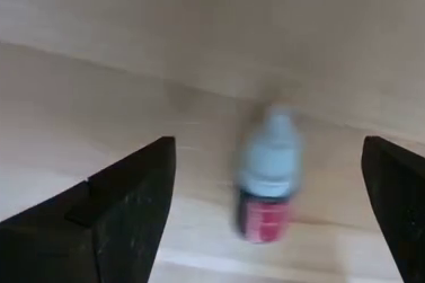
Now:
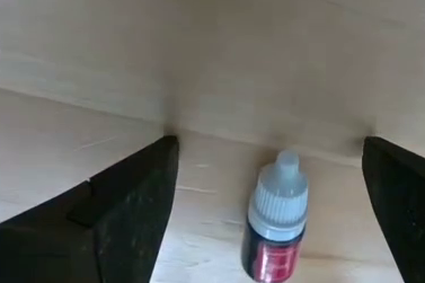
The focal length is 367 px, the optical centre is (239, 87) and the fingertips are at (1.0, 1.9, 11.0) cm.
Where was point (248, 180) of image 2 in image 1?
[239, 136]
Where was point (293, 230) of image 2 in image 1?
[284, 185]
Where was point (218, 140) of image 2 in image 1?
[210, 95]
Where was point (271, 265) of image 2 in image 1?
[261, 223]
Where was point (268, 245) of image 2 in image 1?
[259, 202]
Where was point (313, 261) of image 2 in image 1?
[305, 225]
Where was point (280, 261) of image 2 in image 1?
[270, 218]
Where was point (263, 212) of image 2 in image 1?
[254, 168]
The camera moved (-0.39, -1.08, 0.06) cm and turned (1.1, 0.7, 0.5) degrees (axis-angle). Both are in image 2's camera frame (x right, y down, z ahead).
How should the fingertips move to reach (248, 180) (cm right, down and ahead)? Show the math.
In image 1: (239, 136)
Lens distortion: small
Without the rotation = (239, 136) rotated by (-1.1, -0.7, -0.5) degrees = (235, 143)
Disparity in y = 143 − 180 = -37 px
Pixels from centre = 143 − 87 = 56 px
Depth = (focal length × move down − pixels from centre × move ahead) ÷ disparity = (367 × (-1.08) − 56 × 0.06) ÷ (-37) = (-396.36 − 3.36) ÷ (-37) = -399.72 ÷ (-37) = 10.8 cm
Right of the camera = (x − centre x) × depth ÷ focal length = (248 − 239) × 10.8 ÷ 367 = 0.3 cm
Down from the camera = (y − centre y) × depth ÷ focal length = (180 − 87) × 10.8 ÷ 367 = 2.7 cm
Offset = (right, down, depth) − fingertips = (0.3, 2.7, 10.8) − (1.0, 1.9, 11.0) = (-0.7, 0.8, -0.2) cm
Is that point where the fingertips would close? yes
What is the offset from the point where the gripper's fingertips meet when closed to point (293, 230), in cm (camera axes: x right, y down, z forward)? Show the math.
In image 1: (284, 185)
Lens distortion: small
Without the rotation = (284, 185) rotated by (-1.1, -0.7, -0.5) degrees = (281, 192)
Disparity in y = 192 − 230 = -38 px
Pixels from centre = 192 − 87 = 105 px
Depth = (focal length × move down − pixels from centre × move ahead) ÷ disparity = (367 × (-1.08) − 105 × 0.06) ÷ (-38) = (-396.36 − 6.3) ÷ (-38) = -402.66 ÷ (-38) = 10.6 cm
Right of the camera = (x − centre x) × depth ÷ focal length = (293 − 239) × 10.6 ÷ 367 = 1.6 cm
Down from the camera = (y − centre y) × depth ÷ focal length = (230 − 87) × 10.6 ÷ 367 = 4.1 cm
Offset = (right, down, depth) − fingertips = (1.6, 4.1, 10.6) − (1.0, 1.9, 11.0) = (0.6, 2.2, -0.4) cm
Is that point where the fingertips would close? no
